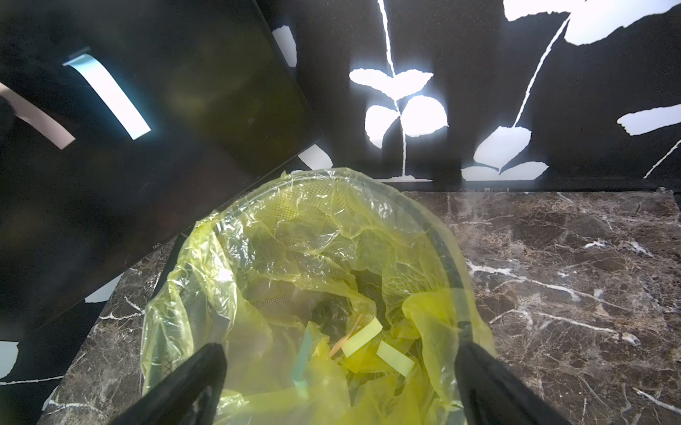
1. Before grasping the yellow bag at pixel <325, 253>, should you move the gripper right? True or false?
false
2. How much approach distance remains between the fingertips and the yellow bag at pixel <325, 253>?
20 cm
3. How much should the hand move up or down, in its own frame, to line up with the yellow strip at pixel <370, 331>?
down by 21 cm
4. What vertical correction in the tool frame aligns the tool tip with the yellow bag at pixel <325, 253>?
down by 9 cm
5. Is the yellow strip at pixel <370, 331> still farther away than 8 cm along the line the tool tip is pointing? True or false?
true
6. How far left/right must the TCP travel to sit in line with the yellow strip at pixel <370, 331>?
right by 5 cm
